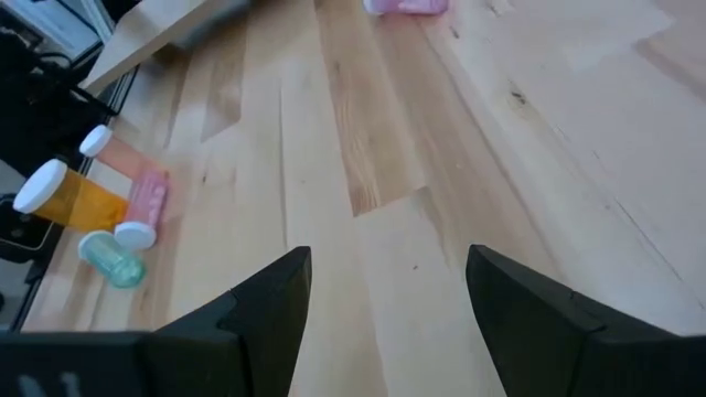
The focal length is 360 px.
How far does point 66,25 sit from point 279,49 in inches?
162.37

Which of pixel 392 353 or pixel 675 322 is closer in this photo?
pixel 675 322

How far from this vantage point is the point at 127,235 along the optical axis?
257 mm

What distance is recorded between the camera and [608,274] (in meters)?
0.127

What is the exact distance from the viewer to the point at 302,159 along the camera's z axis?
24.1cm

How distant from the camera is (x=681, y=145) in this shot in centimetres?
13.7

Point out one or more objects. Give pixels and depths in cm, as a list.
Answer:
- green bottle (110, 263): 25.2 cm

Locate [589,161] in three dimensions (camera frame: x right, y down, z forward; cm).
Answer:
(10.0, -1.7, 15.1)

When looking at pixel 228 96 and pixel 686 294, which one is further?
pixel 228 96

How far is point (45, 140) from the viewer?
126.4 cm

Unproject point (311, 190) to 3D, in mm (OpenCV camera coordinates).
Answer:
(-28, -7, 222)

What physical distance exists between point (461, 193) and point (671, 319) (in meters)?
0.088

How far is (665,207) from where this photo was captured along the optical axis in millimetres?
129

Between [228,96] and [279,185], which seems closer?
[279,185]

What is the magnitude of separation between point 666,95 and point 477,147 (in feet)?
0.260

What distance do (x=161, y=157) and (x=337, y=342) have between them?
27.8 centimetres

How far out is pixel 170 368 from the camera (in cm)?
4.1

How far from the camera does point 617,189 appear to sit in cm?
14.0
